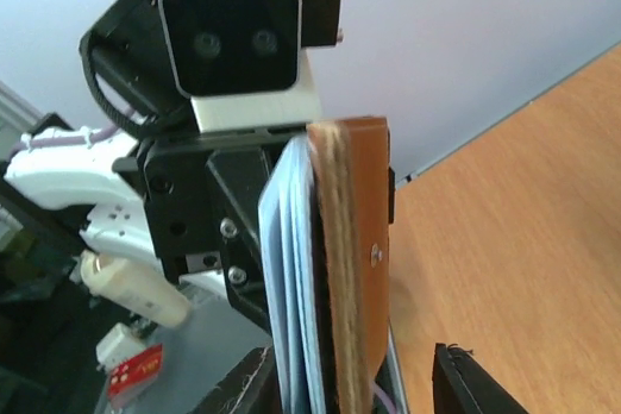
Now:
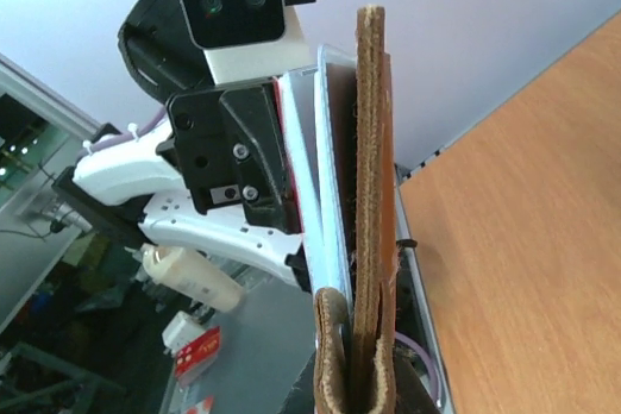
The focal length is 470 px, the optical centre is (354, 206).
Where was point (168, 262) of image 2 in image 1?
[109, 272]
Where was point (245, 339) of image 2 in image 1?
[190, 360]
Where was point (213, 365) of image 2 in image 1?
[152, 386]
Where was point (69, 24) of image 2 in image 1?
[14, 1]
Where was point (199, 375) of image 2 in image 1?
[135, 397]
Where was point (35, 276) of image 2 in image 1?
out of view
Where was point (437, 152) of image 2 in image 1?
[408, 178]
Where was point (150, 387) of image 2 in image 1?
[76, 388]
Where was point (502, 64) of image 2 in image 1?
[481, 94]
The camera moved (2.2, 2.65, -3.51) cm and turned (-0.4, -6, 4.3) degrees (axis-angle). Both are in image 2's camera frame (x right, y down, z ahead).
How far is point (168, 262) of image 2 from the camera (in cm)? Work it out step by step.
Same point in image 1: (109, 272)
Lens distortion: small
Without the rotation = (109, 272) rotated by (0.4, 6, -4.3) degrees = (174, 281)
Parallax in y = 281 - 262 = 19 px
Pixels from centre = 281 - 206 = 75 px
Depth = (focal length · move down - pixels from centre · move ahead) / parallax = (470 · 2.65 - 75 · (-3.51)) / 19 = (1245.5 - (-263.25)) / 19 = 1508.75 / 19 = 79.4 cm
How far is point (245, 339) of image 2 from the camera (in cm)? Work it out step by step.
Same point in image 1: (190, 360)
Lens distortion: small
Without the rotation = (190, 360) rotated by (0.4, 6, -4.3) degrees = (255, 362)
Parallax in y = 362 - 339 = 23 px
Pixels from centre = 362 - 206 = 156 px
Depth = (focal length · move down - pixels from centre · move ahead) / parallax = (470 · 2.65 - 156 · (-3.51)) / 23 = (1245.5 - (-547.56)) / 23 = 1793.06 / 23 = 78.0 cm
